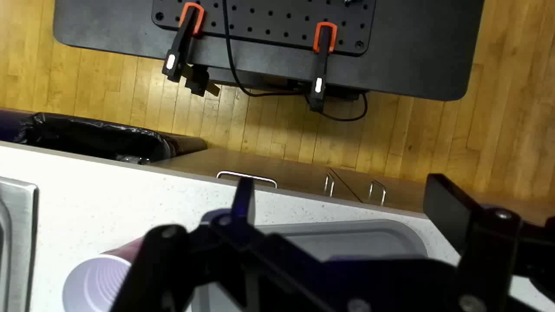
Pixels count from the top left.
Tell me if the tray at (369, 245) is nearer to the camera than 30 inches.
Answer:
yes
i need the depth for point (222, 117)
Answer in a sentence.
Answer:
The range from the camera to point (222, 117) is 1263 millimetres.
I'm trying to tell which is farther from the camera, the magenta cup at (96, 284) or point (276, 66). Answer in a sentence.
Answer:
In terms of distance to the camera, between the magenta cup at (96, 284) and point (276, 66) the larger belongs to point (276, 66).
